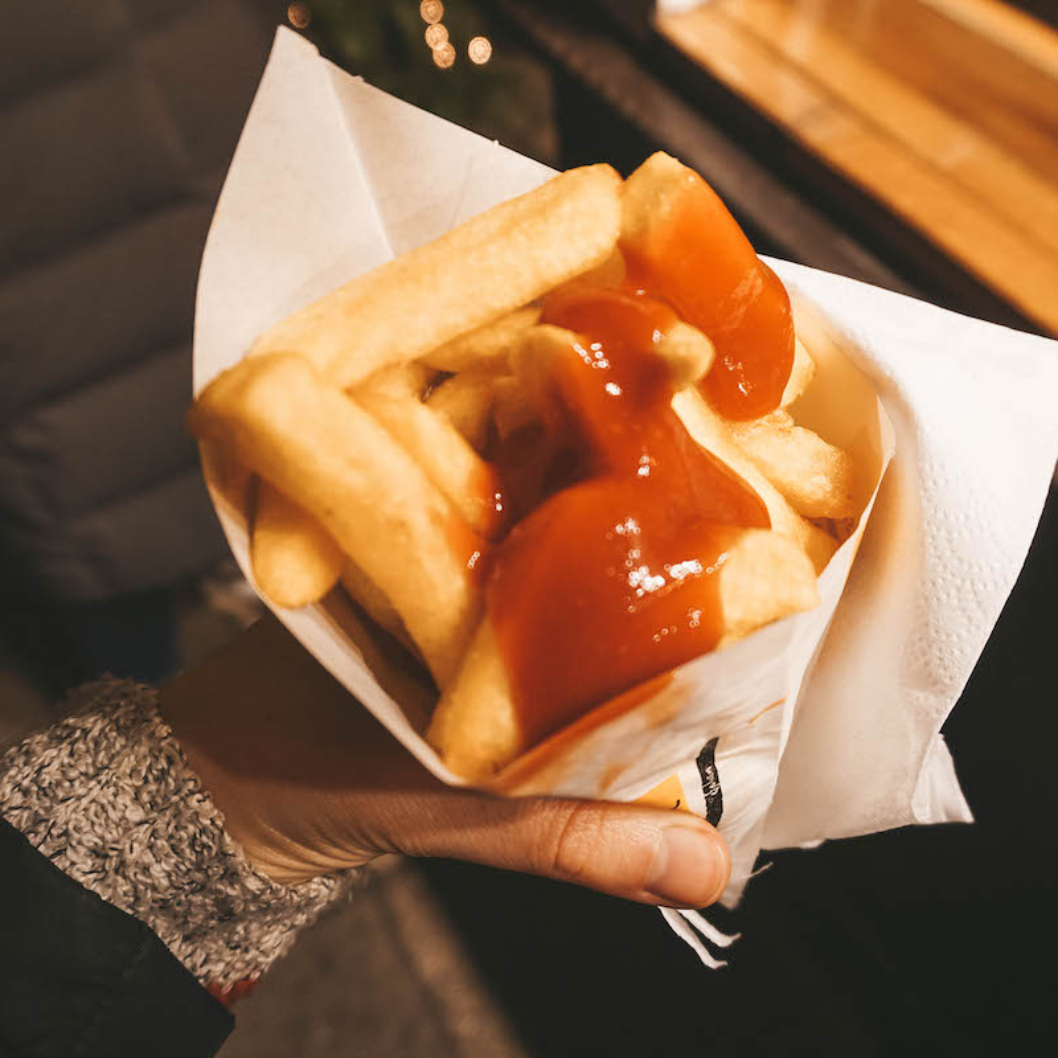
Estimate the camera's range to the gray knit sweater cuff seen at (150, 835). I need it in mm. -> 226mm.
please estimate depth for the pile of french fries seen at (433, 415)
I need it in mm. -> 184mm.
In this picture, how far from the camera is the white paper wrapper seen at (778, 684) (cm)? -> 19.6cm.
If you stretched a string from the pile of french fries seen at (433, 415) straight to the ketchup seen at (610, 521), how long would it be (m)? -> 0.037m.
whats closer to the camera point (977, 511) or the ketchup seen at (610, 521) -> The ketchup seen at (610, 521).
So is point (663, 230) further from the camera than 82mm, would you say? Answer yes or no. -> Yes.
